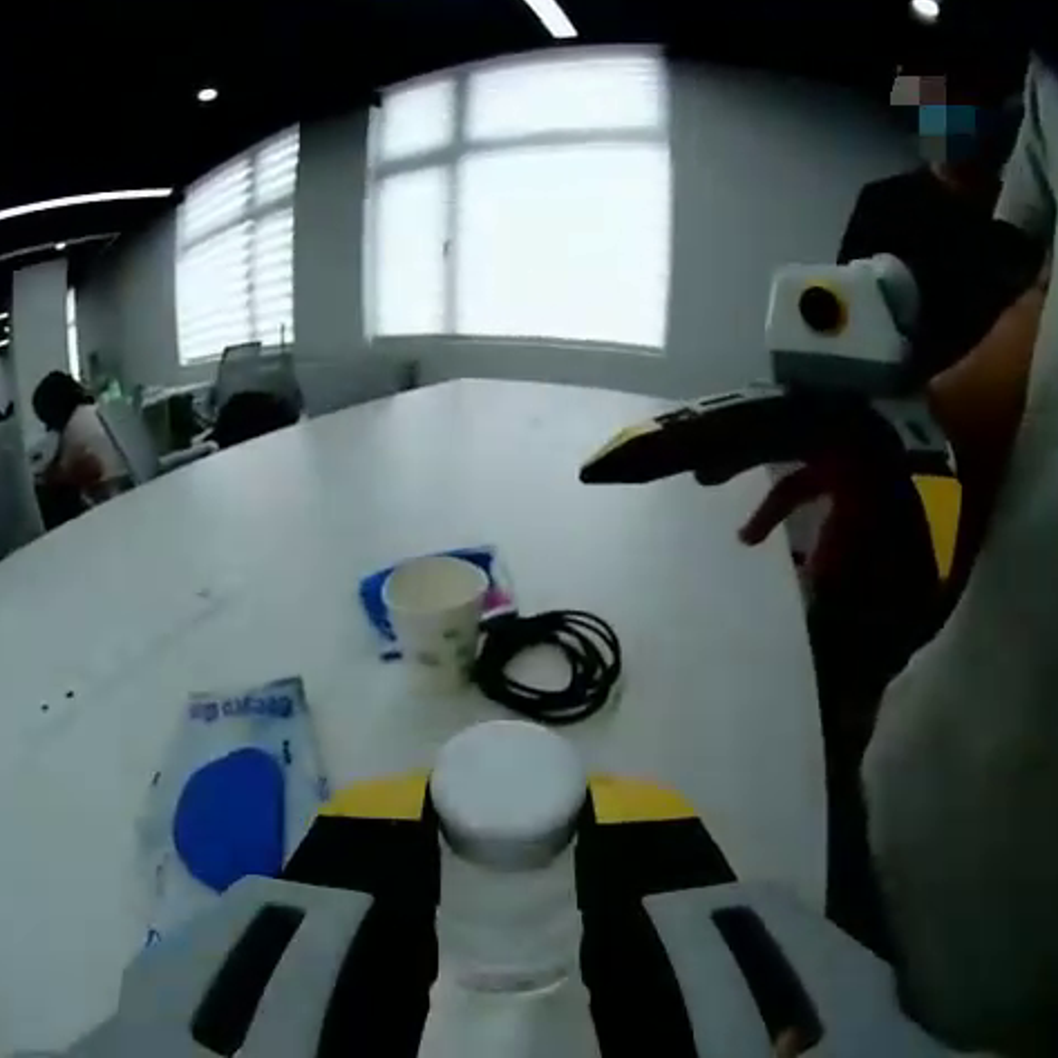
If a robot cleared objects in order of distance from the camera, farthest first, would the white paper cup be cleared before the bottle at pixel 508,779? Yes.
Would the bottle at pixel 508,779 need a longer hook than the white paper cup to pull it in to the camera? No.
